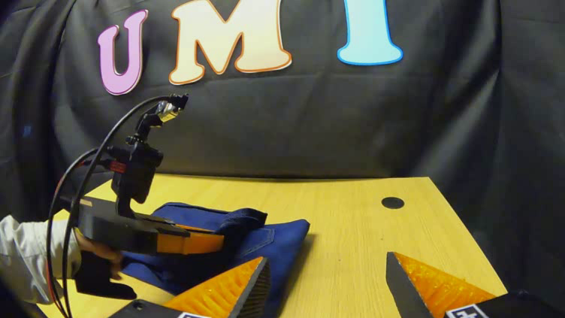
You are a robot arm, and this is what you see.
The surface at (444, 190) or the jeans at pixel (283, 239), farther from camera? The surface at (444, 190) is more distant.
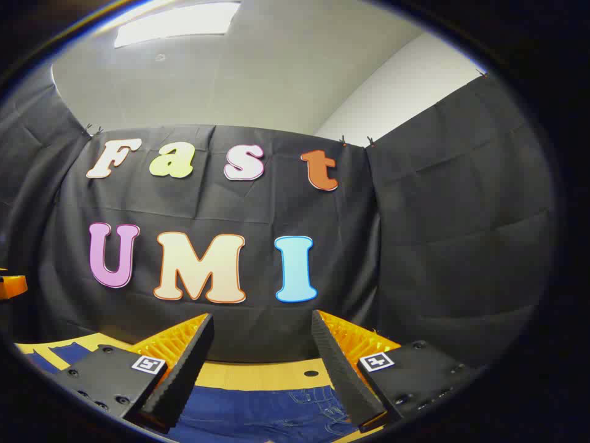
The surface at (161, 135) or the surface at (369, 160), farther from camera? The surface at (369, 160) is more distant.
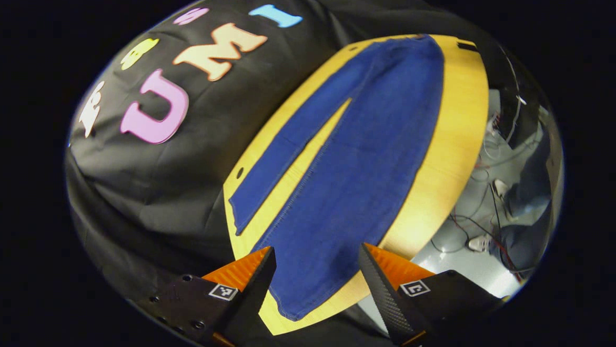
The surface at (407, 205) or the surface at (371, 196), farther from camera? The surface at (371, 196) is more distant.
